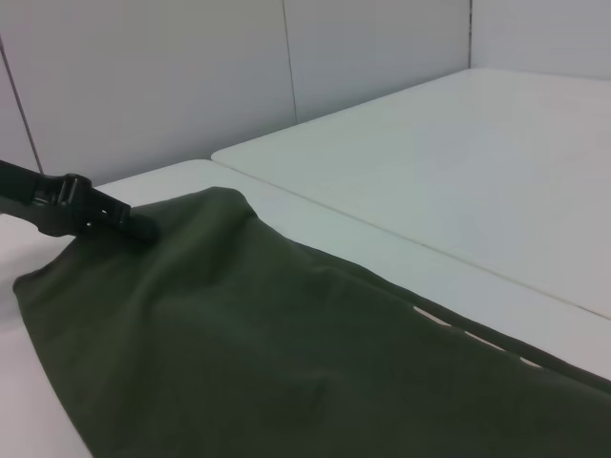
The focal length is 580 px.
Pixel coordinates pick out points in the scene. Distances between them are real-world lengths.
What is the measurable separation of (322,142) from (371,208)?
9.74 inches

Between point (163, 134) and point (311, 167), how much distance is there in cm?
22.5

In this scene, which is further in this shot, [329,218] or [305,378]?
[329,218]

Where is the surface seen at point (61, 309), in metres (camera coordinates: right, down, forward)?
(-0.198, 0.063, 0.464)

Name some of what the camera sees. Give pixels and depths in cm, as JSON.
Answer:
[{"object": "shirt", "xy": [287, 344], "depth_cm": 38.7}]

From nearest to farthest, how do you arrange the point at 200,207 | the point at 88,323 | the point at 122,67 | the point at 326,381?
the point at 326,381 < the point at 88,323 < the point at 200,207 < the point at 122,67

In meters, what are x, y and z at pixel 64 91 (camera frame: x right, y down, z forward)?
(-0.300, -0.170, 0.710)

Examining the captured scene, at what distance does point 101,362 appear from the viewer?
392 mm

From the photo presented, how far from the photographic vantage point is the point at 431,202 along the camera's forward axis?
1.910 ft

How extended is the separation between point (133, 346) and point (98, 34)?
1.535 ft

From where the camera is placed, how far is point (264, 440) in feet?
1.031

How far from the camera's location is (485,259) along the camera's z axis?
18.48 inches

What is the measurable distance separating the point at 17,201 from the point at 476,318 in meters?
0.377

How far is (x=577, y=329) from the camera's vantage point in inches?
14.75

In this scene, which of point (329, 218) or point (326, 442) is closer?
point (326, 442)

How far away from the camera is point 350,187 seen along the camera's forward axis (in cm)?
64.6

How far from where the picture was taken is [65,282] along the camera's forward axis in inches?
19.75

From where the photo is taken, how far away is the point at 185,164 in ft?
2.571
